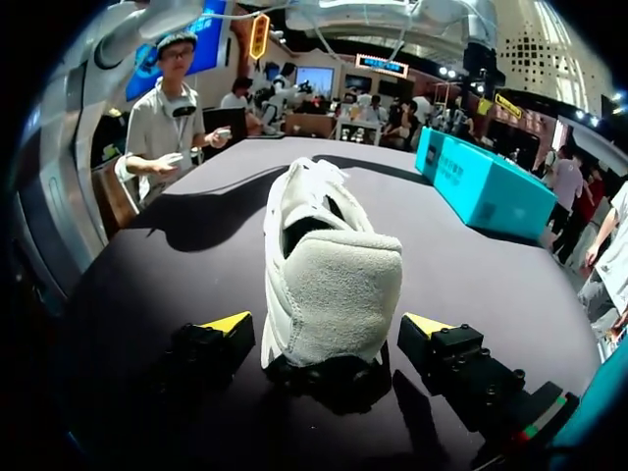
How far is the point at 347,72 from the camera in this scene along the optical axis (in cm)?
426.5

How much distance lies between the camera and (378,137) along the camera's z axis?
230.7cm

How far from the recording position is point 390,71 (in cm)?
414.5

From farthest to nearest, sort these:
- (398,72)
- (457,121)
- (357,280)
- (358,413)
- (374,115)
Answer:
(398,72), (457,121), (374,115), (358,413), (357,280)

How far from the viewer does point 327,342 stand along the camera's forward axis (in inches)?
3.02

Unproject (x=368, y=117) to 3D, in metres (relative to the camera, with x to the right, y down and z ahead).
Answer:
(0.518, -1.585, 2.271)

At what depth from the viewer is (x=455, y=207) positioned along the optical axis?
38.0 cm

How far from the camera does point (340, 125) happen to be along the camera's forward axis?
2.220 meters

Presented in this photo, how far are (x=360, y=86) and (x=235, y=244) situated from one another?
19.979 feet

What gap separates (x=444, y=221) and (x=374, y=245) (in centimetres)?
34.2

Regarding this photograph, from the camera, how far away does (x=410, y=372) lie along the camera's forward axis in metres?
0.137

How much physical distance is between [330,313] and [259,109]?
3.455 meters

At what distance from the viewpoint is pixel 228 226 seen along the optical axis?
26.8 centimetres

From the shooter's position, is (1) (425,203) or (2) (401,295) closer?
(2) (401,295)

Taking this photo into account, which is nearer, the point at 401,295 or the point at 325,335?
the point at 325,335

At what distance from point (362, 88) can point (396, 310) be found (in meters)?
6.134

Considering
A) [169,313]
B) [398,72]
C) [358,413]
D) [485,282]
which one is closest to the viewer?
[358,413]

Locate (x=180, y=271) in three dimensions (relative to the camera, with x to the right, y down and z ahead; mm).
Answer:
(-170, 35, 192)

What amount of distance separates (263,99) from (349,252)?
3498 mm

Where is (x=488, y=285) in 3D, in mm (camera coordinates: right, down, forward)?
(223, 61, 220)

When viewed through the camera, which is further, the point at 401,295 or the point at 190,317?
the point at 401,295

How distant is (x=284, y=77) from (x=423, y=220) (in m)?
3.110

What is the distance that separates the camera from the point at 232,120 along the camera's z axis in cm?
125.3
